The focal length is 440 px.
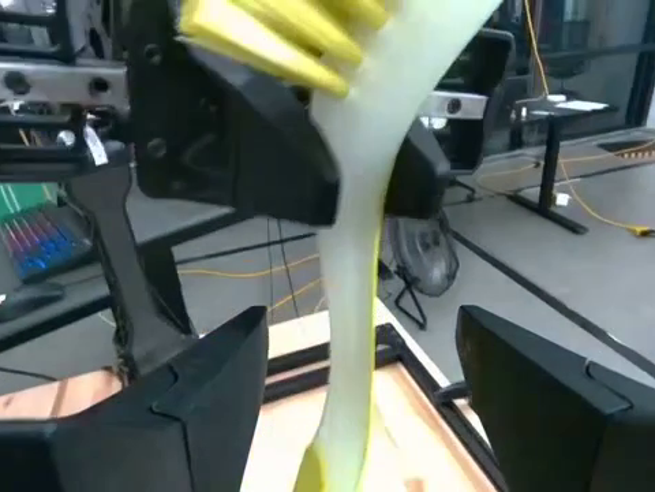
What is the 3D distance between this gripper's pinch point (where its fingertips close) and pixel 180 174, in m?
0.065

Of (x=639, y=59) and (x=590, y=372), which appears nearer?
(x=590, y=372)

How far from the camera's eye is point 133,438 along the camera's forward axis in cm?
4.5

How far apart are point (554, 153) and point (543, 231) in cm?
54.3

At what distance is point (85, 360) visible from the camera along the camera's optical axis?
2.039 meters

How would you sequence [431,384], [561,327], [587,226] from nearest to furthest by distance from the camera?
[431,384] < [561,327] < [587,226]

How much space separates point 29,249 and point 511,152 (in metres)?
4.268

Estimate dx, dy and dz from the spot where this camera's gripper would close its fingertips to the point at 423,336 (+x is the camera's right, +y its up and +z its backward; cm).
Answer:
(43.8, -40.5, -195.2)

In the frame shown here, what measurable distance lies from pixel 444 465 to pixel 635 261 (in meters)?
2.517

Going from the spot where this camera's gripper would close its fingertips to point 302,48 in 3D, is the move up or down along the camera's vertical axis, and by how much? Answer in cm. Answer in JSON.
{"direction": "up", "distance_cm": 5.2}

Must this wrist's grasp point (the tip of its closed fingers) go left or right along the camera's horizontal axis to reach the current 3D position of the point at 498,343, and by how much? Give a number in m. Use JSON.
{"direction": "right", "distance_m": 0.022}

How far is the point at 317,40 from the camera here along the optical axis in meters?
0.075

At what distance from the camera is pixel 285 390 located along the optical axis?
66.9cm

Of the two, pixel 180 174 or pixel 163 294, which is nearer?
pixel 180 174

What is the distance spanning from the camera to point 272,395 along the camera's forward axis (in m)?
0.662

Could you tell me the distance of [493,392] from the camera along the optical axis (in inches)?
3.43

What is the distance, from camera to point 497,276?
2468mm

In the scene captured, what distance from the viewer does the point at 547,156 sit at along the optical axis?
9.805 ft

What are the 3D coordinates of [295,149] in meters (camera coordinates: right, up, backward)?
(-0.006, 0.017, -0.080)

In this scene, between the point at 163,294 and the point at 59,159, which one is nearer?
the point at 59,159

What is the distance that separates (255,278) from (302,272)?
28.5 centimetres

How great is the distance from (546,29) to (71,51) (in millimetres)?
4738

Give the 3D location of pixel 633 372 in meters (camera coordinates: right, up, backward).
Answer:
(1.228, -0.507, -1.754)

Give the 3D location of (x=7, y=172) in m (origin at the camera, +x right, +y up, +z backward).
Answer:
(-0.094, 0.021, -0.128)

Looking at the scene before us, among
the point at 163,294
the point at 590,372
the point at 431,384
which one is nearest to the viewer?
the point at 590,372

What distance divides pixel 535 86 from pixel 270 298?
7.562 ft

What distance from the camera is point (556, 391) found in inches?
2.67
